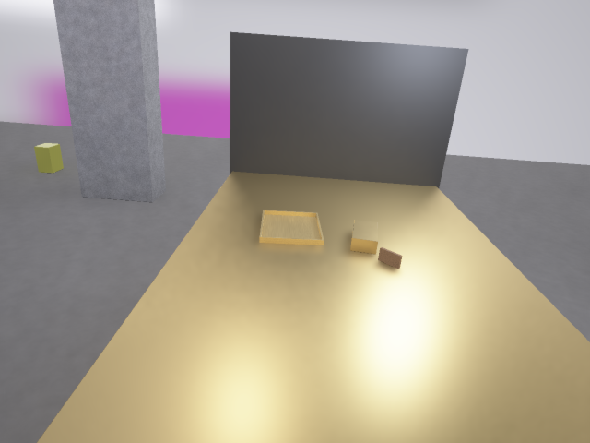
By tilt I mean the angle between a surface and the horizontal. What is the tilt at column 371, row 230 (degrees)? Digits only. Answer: 0
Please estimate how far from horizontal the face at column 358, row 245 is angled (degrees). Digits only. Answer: 90
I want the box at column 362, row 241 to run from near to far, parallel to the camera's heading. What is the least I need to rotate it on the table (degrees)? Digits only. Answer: 9
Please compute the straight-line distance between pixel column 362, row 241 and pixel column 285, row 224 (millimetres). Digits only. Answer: 262
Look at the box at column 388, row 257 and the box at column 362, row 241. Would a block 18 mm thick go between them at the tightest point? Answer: Yes
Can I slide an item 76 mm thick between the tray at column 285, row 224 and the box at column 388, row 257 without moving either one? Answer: Yes
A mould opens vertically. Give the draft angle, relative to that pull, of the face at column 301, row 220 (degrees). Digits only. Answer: 88
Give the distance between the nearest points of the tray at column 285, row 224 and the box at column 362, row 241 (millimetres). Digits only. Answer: 75
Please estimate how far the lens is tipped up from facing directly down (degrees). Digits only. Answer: 68
